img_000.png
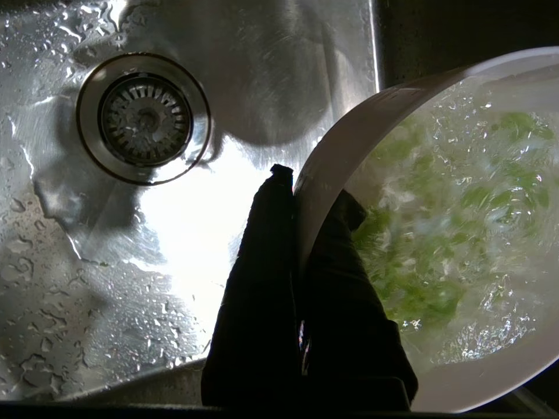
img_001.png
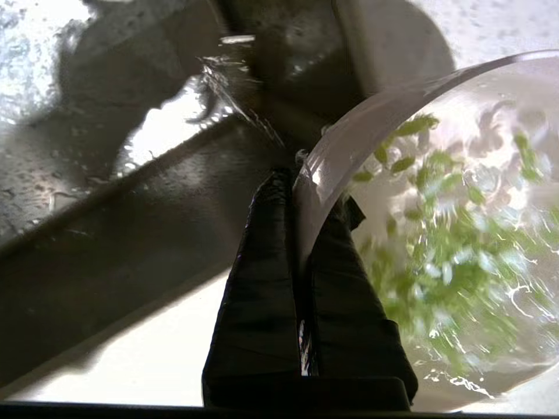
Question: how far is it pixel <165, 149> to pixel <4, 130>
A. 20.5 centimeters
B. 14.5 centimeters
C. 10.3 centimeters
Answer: B. 14.5 centimeters

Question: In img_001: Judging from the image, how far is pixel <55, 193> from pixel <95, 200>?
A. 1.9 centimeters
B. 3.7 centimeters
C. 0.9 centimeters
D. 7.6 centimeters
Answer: B. 3.7 centimeters

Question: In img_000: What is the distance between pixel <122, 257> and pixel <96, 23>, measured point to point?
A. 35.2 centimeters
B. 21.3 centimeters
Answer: B. 21.3 centimeters

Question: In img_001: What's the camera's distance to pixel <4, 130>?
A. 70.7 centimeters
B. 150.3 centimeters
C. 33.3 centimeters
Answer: C. 33.3 centimeters

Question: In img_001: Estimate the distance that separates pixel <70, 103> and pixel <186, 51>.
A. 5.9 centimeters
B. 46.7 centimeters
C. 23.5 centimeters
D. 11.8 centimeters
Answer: D. 11.8 centimeters

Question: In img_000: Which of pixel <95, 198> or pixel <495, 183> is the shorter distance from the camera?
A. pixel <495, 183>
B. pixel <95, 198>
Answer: A. pixel <495, 183>

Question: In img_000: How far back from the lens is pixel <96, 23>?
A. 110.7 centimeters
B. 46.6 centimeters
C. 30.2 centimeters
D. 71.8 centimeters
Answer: C. 30.2 centimeters

